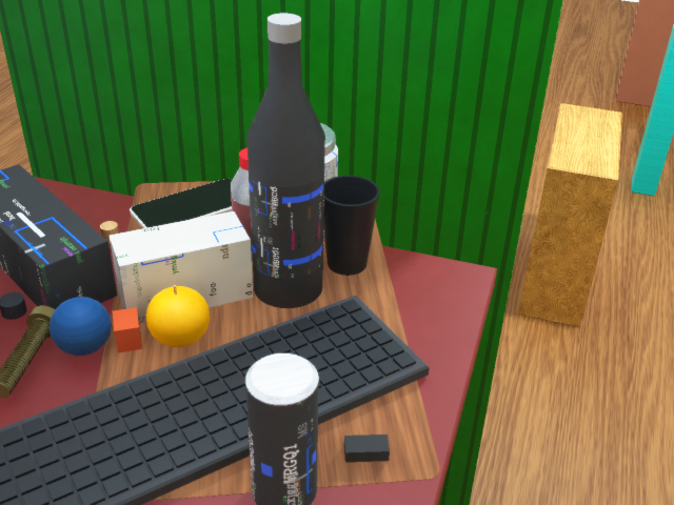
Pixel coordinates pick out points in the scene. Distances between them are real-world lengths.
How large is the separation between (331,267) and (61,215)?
0.296 meters

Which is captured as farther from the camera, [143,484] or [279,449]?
[143,484]

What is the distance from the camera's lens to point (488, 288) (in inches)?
35.22

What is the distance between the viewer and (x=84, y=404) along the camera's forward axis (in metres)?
0.716

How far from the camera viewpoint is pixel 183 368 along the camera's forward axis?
0.756 meters

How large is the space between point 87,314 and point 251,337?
15.6 centimetres

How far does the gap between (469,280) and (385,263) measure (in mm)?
98

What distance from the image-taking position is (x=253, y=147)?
763mm

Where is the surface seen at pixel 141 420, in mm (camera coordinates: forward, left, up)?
(702, 170, -146)

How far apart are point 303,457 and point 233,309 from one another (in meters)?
0.278

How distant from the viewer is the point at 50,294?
2.652ft

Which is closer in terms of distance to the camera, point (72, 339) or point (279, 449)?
point (279, 449)

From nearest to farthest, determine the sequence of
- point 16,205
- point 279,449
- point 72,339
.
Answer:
1. point 279,449
2. point 72,339
3. point 16,205

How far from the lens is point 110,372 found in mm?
773

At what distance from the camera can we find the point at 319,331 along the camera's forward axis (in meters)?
0.802

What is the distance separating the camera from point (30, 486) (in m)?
0.643

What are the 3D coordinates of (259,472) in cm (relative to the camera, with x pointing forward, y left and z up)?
(61.8, 5.9, -16.9)

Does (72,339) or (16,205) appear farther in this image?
(16,205)

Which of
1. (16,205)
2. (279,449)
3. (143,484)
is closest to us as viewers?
(279,449)

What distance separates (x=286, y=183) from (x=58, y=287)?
0.839ft

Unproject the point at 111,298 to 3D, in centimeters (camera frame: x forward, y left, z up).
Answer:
(86.4, 24.1, -4.9)

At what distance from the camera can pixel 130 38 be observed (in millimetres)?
1257

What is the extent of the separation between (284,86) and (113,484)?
372 mm
